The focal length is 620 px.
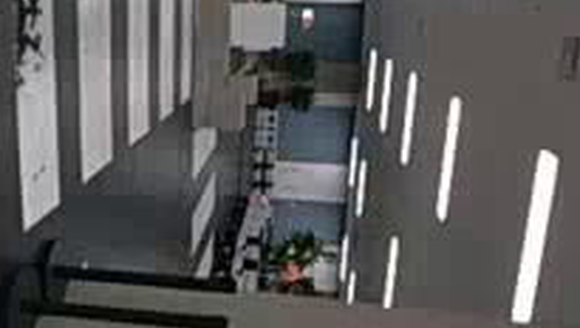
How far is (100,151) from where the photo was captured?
3.46 m

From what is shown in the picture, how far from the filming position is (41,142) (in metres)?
2.58

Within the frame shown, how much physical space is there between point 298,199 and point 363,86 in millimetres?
3398

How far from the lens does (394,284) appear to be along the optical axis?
8858 millimetres

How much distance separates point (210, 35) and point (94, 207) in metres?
3.90

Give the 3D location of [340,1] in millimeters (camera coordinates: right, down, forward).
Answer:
(1092, -3767, 14736)

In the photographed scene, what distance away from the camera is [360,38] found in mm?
14921

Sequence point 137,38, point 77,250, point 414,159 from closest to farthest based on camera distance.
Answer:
1. point 77,250
2. point 137,38
3. point 414,159

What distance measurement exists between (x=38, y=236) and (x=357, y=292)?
9587mm

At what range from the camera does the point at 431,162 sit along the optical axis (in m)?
7.46

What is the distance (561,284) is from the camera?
3.90 meters

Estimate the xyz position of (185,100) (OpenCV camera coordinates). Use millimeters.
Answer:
(-1065, -641, 6120)

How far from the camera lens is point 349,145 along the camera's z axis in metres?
15.52

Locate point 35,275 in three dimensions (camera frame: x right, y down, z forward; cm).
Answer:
(-110.7, 49.2, 252.1)

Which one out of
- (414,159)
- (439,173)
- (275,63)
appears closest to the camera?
(439,173)

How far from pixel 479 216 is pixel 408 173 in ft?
9.95

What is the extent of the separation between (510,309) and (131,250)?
2696 mm

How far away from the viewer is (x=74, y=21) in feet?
9.58

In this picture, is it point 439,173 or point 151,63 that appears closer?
point 151,63

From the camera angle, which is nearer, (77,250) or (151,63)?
(77,250)

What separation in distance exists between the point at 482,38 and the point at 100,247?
12.989 ft

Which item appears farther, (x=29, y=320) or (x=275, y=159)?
(x=275, y=159)

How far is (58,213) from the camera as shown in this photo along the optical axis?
2.84 meters
